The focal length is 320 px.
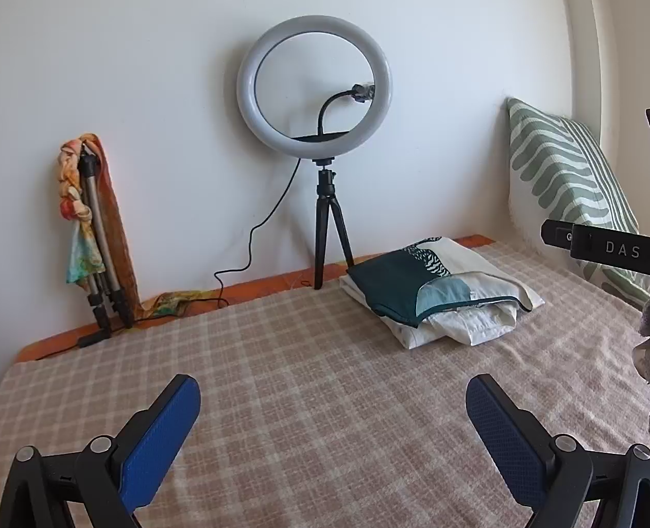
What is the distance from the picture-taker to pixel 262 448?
26.8 centimetres

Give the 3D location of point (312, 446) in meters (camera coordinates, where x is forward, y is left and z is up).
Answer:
(0.272, 0.013, -0.176)

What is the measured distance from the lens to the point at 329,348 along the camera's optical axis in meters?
0.408

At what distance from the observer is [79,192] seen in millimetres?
361

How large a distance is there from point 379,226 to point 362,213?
56 millimetres

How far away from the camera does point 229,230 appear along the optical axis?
0.554 m

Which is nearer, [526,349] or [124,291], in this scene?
[526,349]

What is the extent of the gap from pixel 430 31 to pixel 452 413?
73.4 cm

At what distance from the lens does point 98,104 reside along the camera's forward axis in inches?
14.60

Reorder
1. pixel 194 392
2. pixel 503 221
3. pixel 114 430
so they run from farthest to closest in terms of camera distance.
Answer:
pixel 503 221
pixel 114 430
pixel 194 392

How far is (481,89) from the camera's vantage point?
65.0 cm

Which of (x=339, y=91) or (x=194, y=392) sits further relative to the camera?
(x=339, y=91)

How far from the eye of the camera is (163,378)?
35.8cm

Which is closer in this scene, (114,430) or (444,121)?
(114,430)

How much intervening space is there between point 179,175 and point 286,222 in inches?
8.62

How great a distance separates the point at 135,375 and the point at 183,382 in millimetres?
363

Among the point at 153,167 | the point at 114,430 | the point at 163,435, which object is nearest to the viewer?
the point at 163,435

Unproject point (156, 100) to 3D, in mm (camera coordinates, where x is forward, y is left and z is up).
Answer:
(414, 274, 270)

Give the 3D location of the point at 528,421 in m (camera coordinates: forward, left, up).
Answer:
(0.066, -0.056, -0.043)

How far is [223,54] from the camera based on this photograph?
42.7 cm

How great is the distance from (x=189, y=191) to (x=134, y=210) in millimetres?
103

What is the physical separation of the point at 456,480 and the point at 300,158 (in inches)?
19.55

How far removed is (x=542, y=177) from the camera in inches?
25.79
